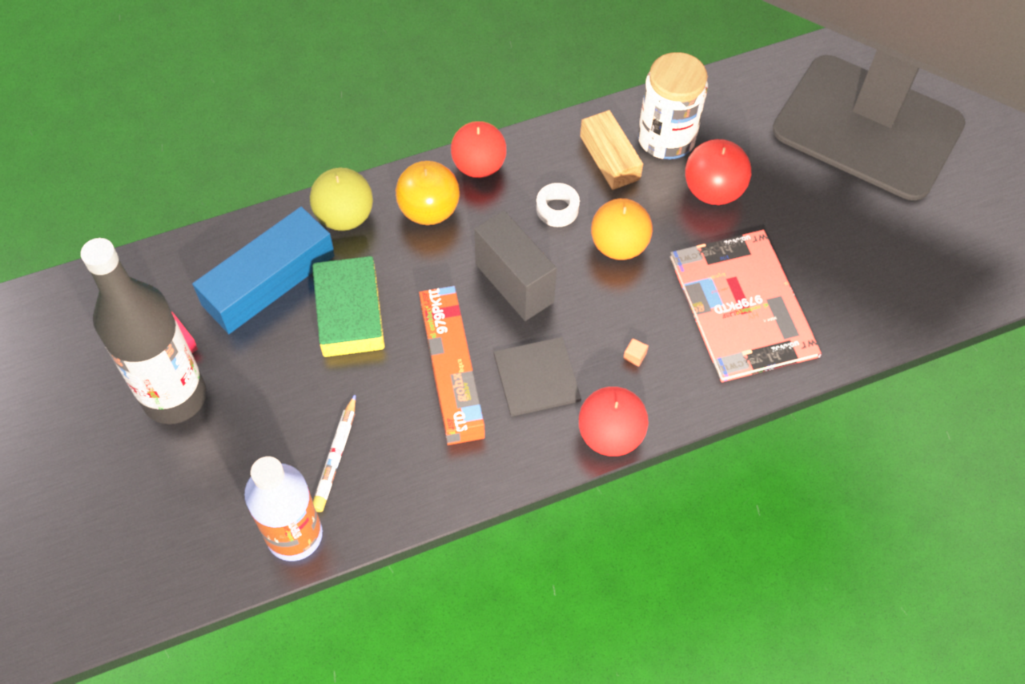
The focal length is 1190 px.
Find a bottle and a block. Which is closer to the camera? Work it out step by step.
Bottle: at (283, 509), depth: about 118.0 cm
Block: at (611, 150), depth: about 152.3 cm
Compare the depths: 118.0 < 152.3
Closer: bottle
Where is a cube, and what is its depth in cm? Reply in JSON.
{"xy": [635, 352], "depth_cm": 139.8}
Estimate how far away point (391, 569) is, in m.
2.011
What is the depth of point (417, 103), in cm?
250.3
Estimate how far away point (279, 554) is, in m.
1.281
